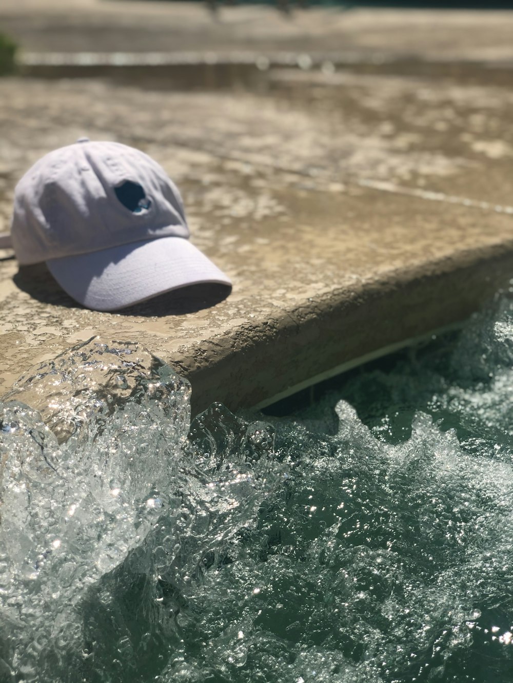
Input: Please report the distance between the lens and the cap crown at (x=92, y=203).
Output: 132.6 centimeters.
